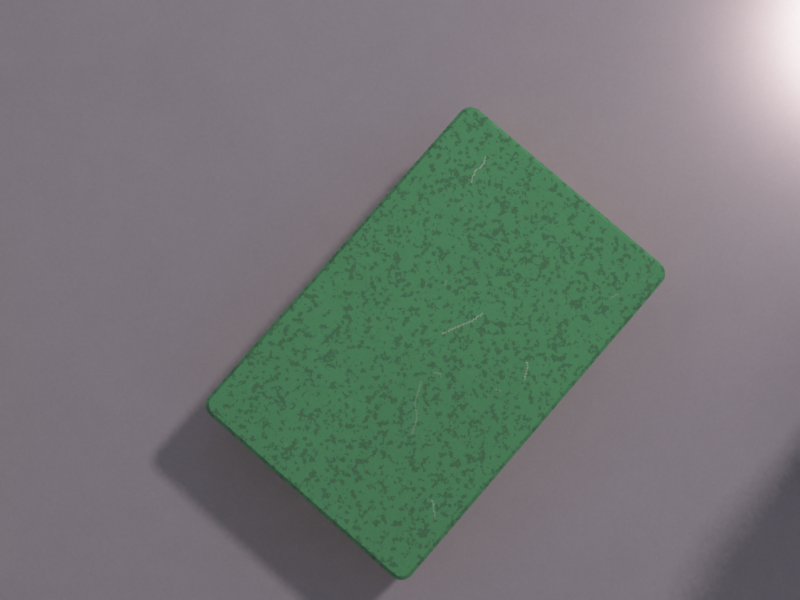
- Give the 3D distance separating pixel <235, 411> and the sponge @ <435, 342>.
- I get 2.2 inches.
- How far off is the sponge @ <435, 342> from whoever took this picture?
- Estimated at 14.0 inches.
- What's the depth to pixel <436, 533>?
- 13.8 inches.
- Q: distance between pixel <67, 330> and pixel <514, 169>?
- They're about 5.4 inches apart.
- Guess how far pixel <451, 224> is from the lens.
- Depth: 14.1 inches.
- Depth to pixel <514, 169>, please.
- 14.2 inches from the camera.
